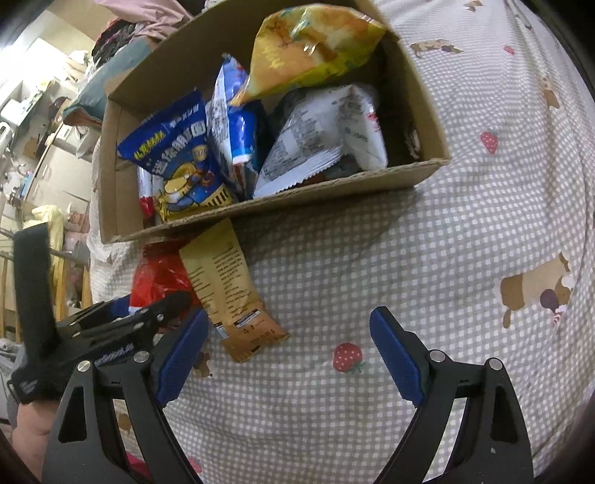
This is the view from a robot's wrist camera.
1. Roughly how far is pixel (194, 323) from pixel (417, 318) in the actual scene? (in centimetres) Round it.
13 cm
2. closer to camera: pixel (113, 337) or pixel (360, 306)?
Going with pixel (113, 337).
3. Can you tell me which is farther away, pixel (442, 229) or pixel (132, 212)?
That would be pixel (132, 212).
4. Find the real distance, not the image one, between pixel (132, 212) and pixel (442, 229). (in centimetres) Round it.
It comes to 29 cm.
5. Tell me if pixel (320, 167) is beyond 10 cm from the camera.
yes
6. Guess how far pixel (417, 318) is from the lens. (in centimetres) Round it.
That's 13 cm.
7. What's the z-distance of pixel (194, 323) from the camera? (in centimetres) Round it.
Its depth is about 9 cm.
